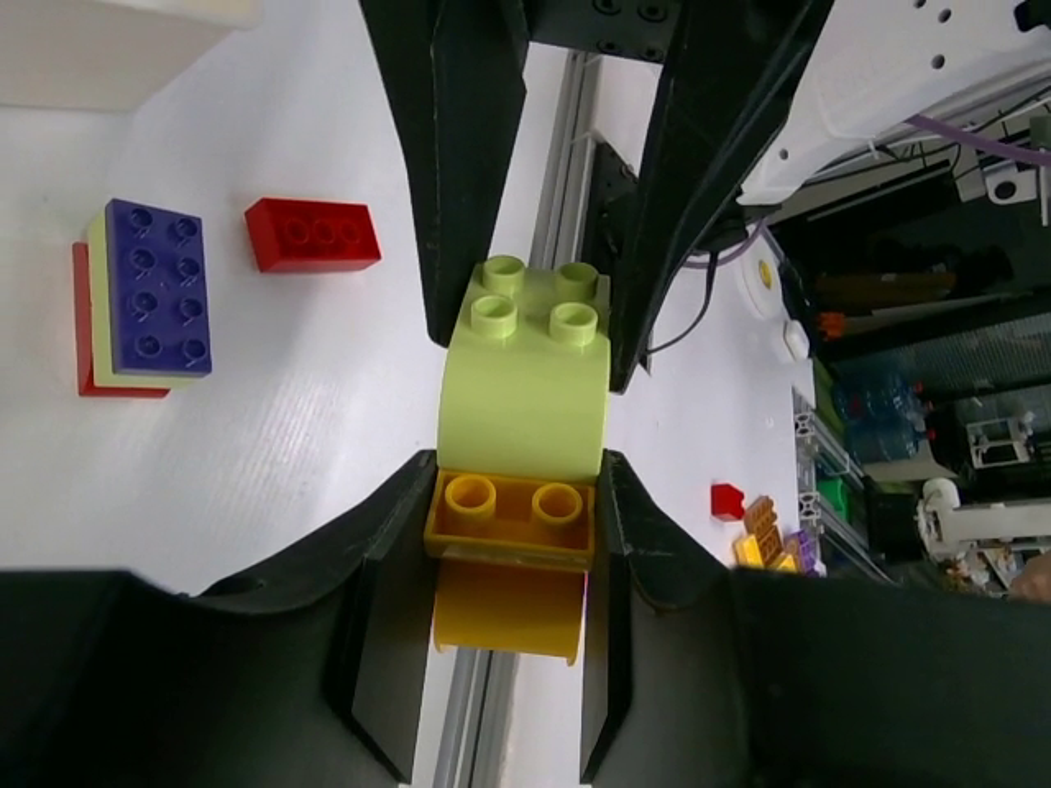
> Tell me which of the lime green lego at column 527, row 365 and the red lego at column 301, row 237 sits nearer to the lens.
The lime green lego
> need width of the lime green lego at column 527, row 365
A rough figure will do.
Around 31 mm
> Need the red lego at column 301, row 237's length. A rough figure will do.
Around 65 mm
